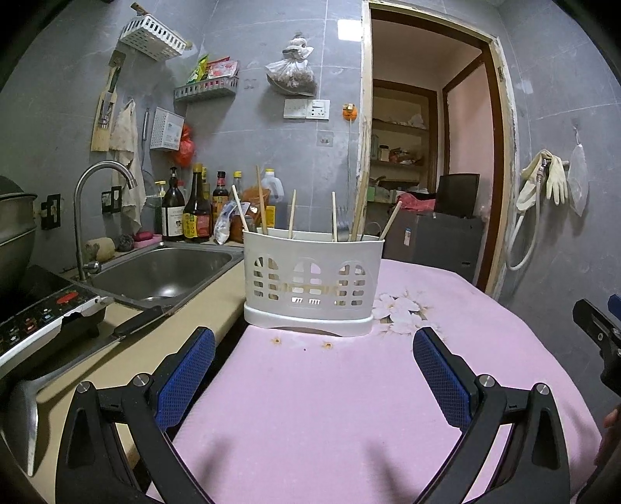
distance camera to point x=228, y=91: 71.4 cm
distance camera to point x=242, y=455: 12.6 cm
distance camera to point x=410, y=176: 198.0 cm
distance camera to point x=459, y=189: 130.9 cm
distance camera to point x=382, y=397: 19.6 cm
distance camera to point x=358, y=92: 73.2 cm
